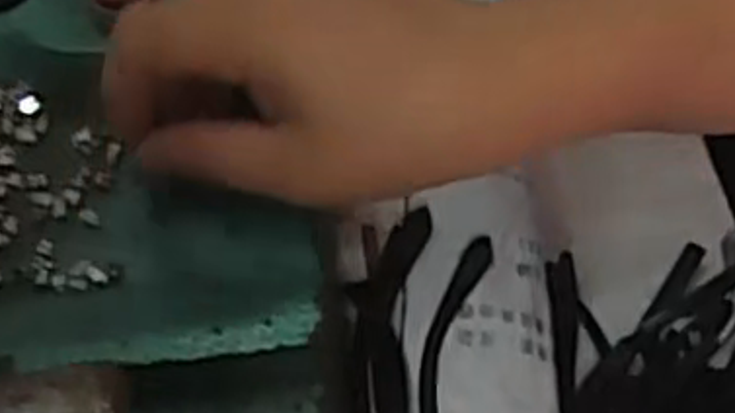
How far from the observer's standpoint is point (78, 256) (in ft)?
1.39

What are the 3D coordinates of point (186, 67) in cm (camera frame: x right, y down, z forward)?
(-5.7, -4.4, 36.7)

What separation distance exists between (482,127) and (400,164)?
2.7 cm

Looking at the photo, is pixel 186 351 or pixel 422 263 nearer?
pixel 186 351

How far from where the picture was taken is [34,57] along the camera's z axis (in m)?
0.48

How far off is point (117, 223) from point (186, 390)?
0.07 m

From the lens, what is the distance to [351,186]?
370 millimetres

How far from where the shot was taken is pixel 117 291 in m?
0.41

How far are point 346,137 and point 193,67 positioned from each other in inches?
2.08

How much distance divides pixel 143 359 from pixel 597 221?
1.424 ft

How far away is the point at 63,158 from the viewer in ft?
1.49

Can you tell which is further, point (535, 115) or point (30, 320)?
point (30, 320)

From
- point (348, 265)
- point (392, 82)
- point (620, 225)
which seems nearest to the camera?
point (392, 82)

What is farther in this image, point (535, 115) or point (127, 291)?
point (127, 291)

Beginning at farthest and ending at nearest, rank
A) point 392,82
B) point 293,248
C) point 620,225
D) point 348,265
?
point 620,225
point 348,265
point 293,248
point 392,82

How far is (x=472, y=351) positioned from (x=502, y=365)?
0.041ft

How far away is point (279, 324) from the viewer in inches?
14.94

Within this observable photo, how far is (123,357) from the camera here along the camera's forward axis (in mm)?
382

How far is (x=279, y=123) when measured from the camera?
0.36 meters

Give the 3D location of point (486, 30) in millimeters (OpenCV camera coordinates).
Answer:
(36, -54, 366)

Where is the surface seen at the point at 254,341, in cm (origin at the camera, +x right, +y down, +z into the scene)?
(-3.7, 4.4, 37.7)

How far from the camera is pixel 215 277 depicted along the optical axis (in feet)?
1.33

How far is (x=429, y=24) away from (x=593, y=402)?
0.28 metres
